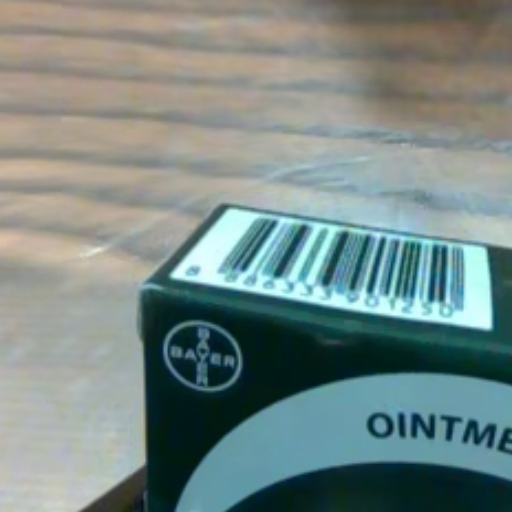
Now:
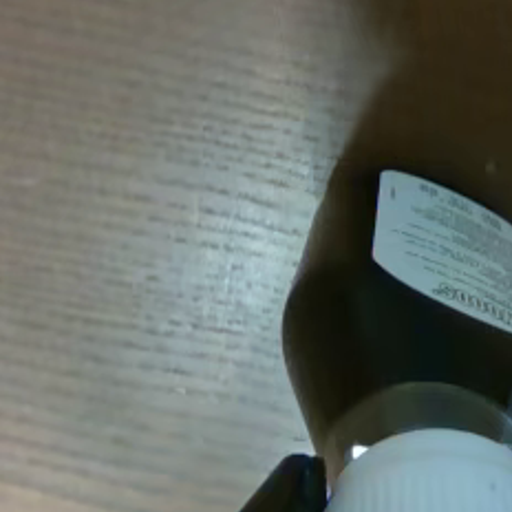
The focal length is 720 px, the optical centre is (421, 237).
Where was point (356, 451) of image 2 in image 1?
out of view
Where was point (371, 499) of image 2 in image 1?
out of view
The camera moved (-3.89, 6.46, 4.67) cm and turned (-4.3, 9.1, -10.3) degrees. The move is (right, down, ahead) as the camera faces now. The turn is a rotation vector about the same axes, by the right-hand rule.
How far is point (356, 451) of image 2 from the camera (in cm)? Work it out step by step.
In image 1: out of view, so can't triangulate
Depth ≈ 9.2 cm
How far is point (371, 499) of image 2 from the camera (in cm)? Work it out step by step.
In image 1: out of view, so can't triangulate
Depth ≈ 7.7 cm
